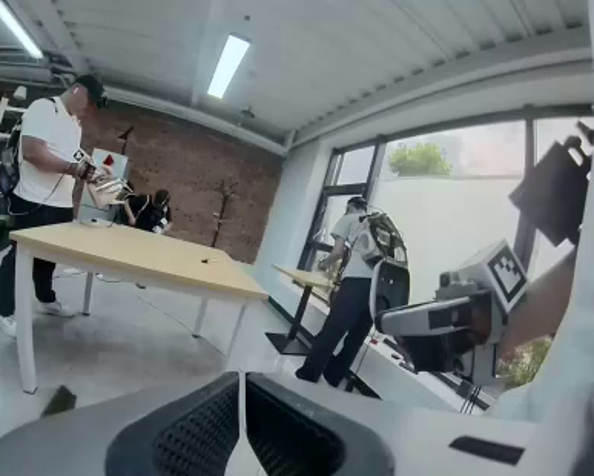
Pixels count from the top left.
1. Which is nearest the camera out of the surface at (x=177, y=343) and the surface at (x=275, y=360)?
the surface at (x=177, y=343)
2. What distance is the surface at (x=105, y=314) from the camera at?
1.24 m
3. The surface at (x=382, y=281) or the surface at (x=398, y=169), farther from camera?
the surface at (x=398, y=169)
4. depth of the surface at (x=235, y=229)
3.98 m
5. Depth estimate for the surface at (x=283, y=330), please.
2.48 m
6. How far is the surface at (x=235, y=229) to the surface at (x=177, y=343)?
2.78 m
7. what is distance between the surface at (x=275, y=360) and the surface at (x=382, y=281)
1.07 m
